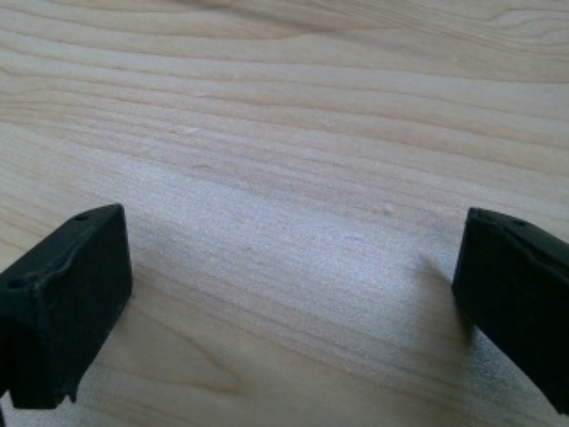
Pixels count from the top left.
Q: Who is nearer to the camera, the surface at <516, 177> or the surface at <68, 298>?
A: the surface at <68, 298>
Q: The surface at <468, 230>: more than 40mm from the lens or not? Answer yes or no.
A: yes
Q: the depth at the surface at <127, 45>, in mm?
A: 136mm
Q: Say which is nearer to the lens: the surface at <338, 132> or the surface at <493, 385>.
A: the surface at <493, 385>
